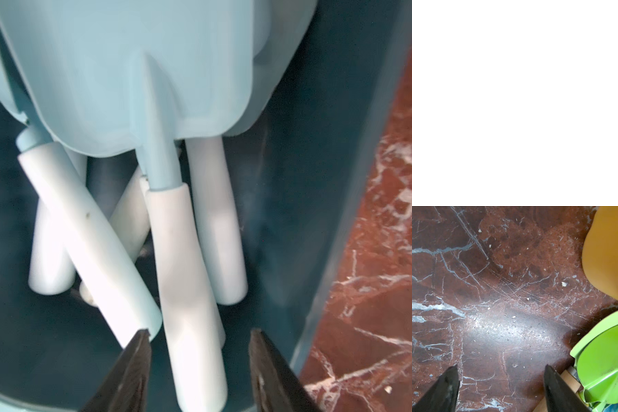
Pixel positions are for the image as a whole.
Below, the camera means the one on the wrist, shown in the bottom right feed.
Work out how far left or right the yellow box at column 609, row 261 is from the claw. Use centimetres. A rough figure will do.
I'd say 7 centimetres to the right.

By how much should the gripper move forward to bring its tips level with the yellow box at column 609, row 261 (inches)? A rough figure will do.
The yellow box at column 609, row 261 is 1 inch ahead.

